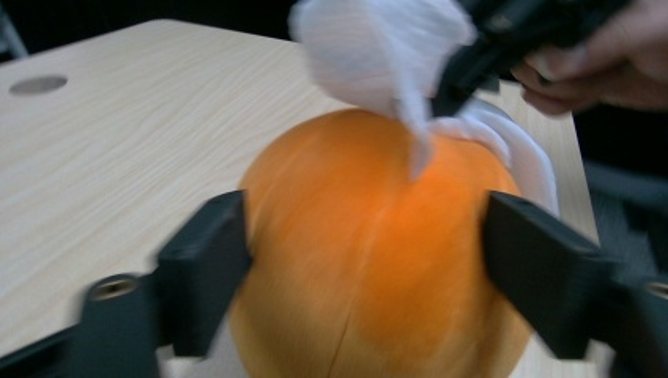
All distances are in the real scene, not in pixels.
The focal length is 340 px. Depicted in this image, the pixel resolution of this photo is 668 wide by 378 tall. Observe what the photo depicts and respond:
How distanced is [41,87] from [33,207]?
20.2 cm

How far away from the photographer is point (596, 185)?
1.25 metres

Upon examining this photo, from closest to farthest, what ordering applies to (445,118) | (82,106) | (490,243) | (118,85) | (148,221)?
(490,243), (445,118), (148,221), (82,106), (118,85)

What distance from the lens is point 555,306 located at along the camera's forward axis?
7.0 cm

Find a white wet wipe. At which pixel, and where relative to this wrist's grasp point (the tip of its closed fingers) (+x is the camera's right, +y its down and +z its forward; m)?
(378, 48), offset (0.003, -0.047, -0.018)

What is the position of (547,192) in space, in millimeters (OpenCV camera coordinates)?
(86, 1, 137)

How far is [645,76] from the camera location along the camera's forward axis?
6.89 inches

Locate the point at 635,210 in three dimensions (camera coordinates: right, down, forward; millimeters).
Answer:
(1097, 76, 1233)

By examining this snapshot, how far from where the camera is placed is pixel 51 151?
265 mm

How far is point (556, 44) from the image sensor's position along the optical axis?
0.13 metres

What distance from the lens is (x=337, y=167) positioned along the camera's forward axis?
111 millimetres

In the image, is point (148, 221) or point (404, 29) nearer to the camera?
point (404, 29)

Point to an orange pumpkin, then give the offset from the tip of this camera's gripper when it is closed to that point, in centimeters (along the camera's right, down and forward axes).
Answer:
(371,252), offset (0.1, 1.1, -1.6)

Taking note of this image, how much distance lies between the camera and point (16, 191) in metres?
0.23

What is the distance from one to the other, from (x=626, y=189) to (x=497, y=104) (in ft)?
3.97

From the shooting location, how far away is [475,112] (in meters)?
0.14

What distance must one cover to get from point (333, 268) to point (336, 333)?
0.69 inches

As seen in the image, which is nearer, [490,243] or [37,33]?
[490,243]
